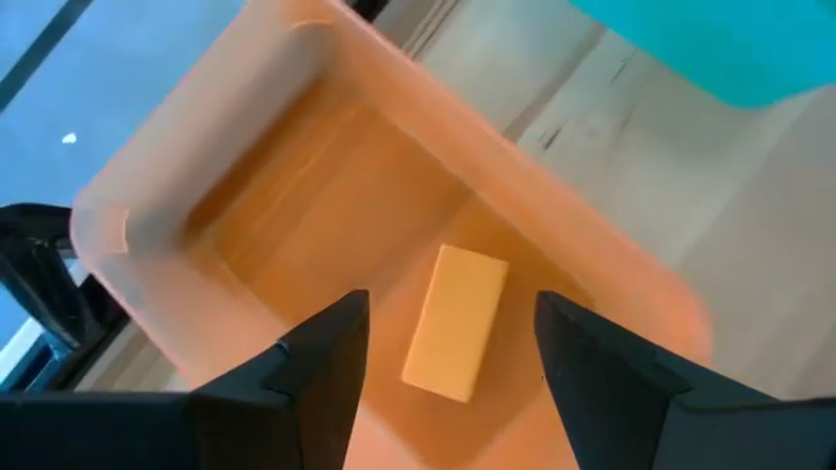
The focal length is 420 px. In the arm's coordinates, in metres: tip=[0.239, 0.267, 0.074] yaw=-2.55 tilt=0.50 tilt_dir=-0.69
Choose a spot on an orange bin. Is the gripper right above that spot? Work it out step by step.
Orange bin: at (196, 170)
Spot straight below the gripper: (471, 306)
Gap right in the picture ≈ -0.119 m
Gap up in the picture ≈ 0.060 m
Picture right, in the arm's axes = (cos(yaw), sin(yaw)) = (cos(-2.55), sin(-2.55)) = (-0.830, -0.558)
Picture up, in the arm's axes = (-sin(yaw), cos(yaw)) = (0.558, -0.830)
Move = gap right × picture right + gap up × picture up = -0.119 × (-0.830, -0.558) + 0.060 × (0.558, -0.830) = (0.132, 0.017) m
Goal = tip + move = (0.239, 0.267) + (0.132, 0.017) = (0.371, 0.284) m
Length of the move = √(0.132² + 0.017²) = 0.133 m
Lined up (within 0.02 m)? 0.133 ≥ 0.02, so no
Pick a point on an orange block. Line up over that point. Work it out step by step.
Orange block: at (455, 321)
Spot straight below the gripper: (471, 306)
Gap right in the picture ≈ -0.007 m
Gap up in the picture ≈ -0.006 m
Picture right, in the arm's axes = (cos(yaw), sin(yaw)) = (cos(-2.55), sin(-2.55)) = (-0.830, -0.558)
Picture up, in the arm's axes = (-sin(yaw), cos(yaw)) = (0.558, -0.830)
Move = gap right × picture right + gap up × picture up = -0.007 × (-0.830, -0.558) + (-0.006) × (0.558, -0.830) = (0.002, 0.009) m
Goal = tip + move = (0.239, 0.267) + (0.002, 0.009) = (0.241, 0.276) m
Length of the move = √(0.002² + 0.009²) = 0.009 m
Lined up to begin with (within 0.02 m)? 0.009 < 0.02, so yes
